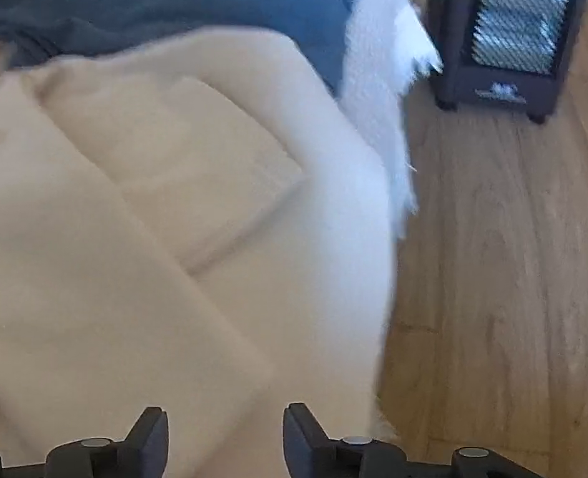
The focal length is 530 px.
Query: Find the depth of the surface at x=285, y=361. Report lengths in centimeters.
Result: 23.6 cm
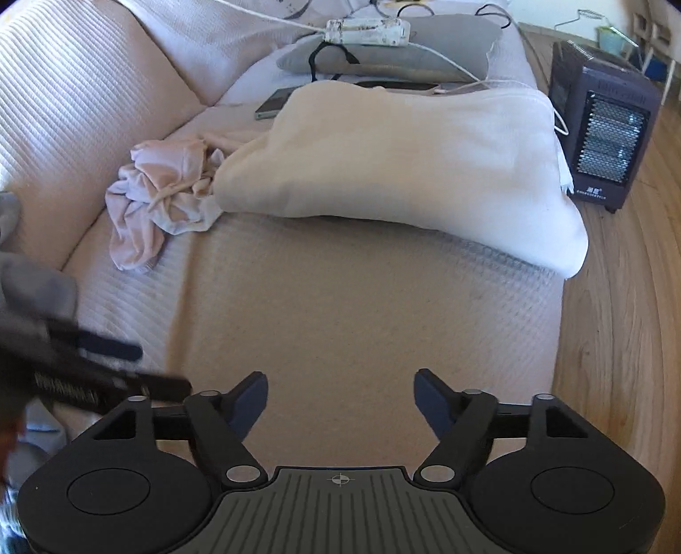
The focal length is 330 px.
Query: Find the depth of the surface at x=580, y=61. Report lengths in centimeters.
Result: 48.0 cm
